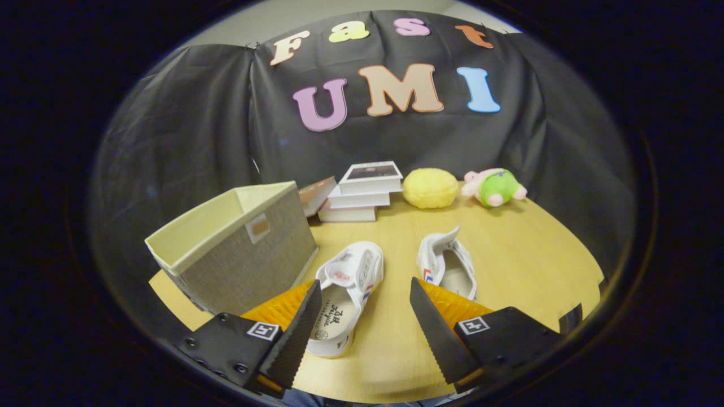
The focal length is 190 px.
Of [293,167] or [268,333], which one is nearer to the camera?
[268,333]

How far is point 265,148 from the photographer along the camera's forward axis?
3.169 feet

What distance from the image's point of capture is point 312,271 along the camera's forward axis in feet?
1.051

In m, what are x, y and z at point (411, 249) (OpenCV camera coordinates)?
(0.089, 0.089, 0.362)

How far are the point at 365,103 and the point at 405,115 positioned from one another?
208 millimetres

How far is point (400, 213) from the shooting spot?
1.697 ft

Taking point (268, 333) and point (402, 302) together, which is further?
point (402, 302)

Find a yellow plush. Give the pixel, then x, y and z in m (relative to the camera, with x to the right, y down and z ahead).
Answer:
[430,187], at (0.169, -0.070, 0.479)

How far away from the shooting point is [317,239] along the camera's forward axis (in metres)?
0.425

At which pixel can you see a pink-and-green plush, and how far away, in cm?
(494, 186), 41.3 cm

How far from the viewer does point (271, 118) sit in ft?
2.873

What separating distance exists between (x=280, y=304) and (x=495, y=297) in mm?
276

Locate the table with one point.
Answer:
[525, 265]

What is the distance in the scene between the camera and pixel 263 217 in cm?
24.2

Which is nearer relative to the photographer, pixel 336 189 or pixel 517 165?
pixel 336 189

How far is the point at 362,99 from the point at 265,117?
1.991 feet

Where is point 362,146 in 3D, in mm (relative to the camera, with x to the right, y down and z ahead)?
(-23, -370, 885)

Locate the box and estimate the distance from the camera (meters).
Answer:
[237,249], 0.187 meters

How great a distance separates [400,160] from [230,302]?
899 millimetres

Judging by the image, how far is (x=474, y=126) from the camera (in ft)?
2.277

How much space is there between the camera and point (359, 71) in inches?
26.85
